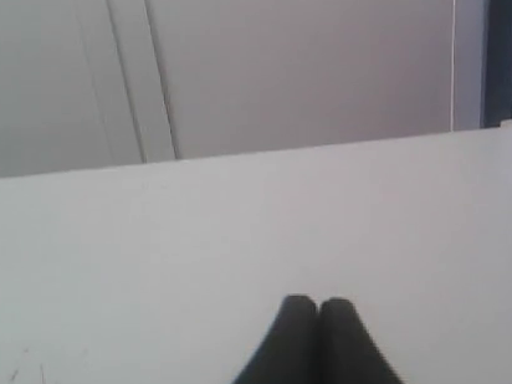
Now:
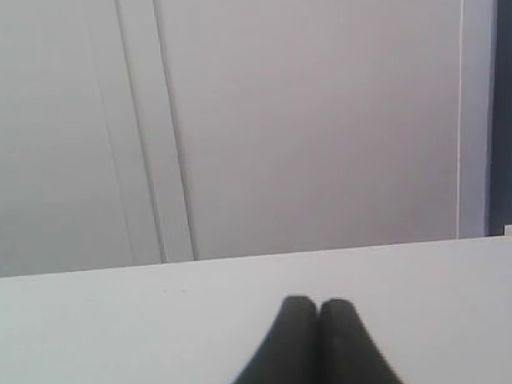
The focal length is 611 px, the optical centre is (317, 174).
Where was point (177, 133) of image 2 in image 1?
[149, 31]
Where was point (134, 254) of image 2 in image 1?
[112, 165]
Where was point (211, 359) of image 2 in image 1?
[187, 241]
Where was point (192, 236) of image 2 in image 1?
[171, 145]
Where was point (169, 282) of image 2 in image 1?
[144, 177]
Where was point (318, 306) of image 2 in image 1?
on the gripper
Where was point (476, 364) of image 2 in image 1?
[467, 233]
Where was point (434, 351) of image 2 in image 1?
[423, 223]
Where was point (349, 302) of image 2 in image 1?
on the gripper
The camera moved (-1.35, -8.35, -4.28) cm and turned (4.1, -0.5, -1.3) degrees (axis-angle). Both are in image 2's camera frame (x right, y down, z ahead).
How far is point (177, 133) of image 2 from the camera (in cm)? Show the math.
Match in image 1: (149, 31)
Lens distortion: small
Corrected for the turn = (149, 31) rotated by (-4.1, 0.5, 1.3) degrees = (160, 73)
Shift in y = 73 − 133 = -60 px
Pixels from centre = 73 − 174 = -101 px
Depth = (focal length × move down − pixels from centre × move ahead) / shift = (611 × (-8.35) − (-101) × (-4.28)) / (-60) = (-5101.85 − 432.28) / (-60) = -5534.13 / (-60) = 92.2 cm
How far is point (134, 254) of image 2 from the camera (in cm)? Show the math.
Match in image 1: (112, 165)
Lens distortion: small
Corrected for the turn = (112, 165) rotated by (-4.1, 0.5, 1.3) degrees = (117, 204)
Shift in y = 204 − 254 = -50 px
Pixels from centre = 204 − 174 = 30 px
Depth = (focal length × move down − pixels from centre × move ahead) / shift = (611 × (-8.35) − 30 × (-4.28)) / (-50) = (-5101.85 − (-128.4)) / (-50) = -4973.45 / (-50) = 99.5 cm
